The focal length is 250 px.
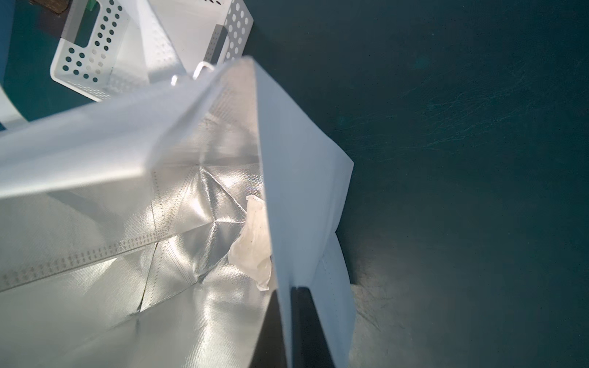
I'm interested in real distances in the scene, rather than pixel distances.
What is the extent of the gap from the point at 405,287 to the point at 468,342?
7.8cm

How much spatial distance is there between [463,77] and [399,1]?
12.7 centimetres

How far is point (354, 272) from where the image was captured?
1.083 feet

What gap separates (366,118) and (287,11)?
0.20 m

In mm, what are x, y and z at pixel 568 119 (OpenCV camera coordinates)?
(295, -66, 280)

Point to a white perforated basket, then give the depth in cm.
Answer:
[191,26], 40.4 cm

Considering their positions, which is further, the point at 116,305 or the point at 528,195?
the point at 528,195

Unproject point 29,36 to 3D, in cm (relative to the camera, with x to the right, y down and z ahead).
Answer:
(-63.8, -32.9, 53.0)

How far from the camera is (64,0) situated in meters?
0.49

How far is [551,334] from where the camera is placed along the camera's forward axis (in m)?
0.28

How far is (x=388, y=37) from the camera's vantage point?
1.076 ft

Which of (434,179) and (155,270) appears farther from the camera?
(434,179)

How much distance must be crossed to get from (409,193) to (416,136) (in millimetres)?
67

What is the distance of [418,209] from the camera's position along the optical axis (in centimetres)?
31.4

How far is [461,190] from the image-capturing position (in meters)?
0.30

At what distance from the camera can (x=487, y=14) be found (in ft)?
0.98

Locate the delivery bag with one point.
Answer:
(43, 171)

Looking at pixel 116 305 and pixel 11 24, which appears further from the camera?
pixel 11 24

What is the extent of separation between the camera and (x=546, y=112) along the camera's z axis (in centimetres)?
28.5
